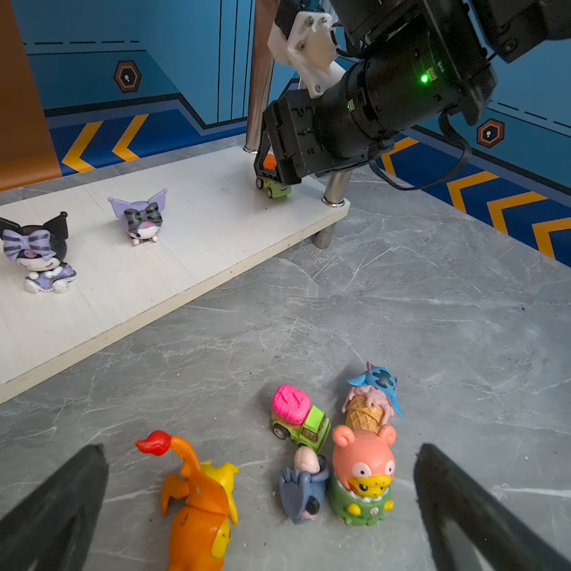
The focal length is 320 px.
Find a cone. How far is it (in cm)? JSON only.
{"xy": [362, 417], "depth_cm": 26.1}
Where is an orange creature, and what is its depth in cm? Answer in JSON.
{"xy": [200, 532], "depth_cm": 19.0}
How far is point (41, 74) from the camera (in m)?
0.44
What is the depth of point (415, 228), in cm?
52.9
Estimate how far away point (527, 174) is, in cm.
56.8
